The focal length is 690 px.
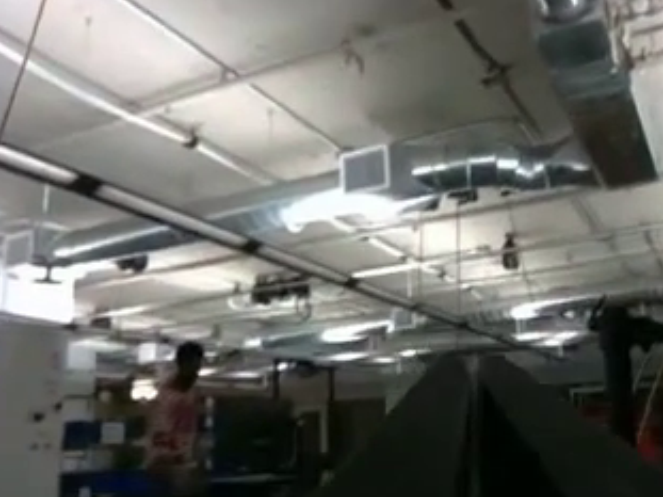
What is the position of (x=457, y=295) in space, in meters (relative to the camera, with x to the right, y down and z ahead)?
(0.959, 0.356, 5.149)

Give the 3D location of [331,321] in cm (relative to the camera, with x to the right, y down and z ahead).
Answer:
(1.4, 54.4, 519.2)

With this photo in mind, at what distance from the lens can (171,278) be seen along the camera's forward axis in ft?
17.413

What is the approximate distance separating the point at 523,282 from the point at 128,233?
2.816 meters

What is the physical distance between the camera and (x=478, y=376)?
9.3cm

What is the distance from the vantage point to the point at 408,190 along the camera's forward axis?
386.3cm

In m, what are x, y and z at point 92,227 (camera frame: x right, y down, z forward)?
(-1.568, -0.138, 4.793)

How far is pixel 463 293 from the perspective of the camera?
5145mm

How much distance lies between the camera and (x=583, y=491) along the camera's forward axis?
60mm

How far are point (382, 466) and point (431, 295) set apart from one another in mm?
5158

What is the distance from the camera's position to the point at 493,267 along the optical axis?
5.121m

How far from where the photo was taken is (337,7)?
289.2 centimetres

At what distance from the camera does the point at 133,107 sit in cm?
357.0

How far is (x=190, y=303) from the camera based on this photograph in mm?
5290
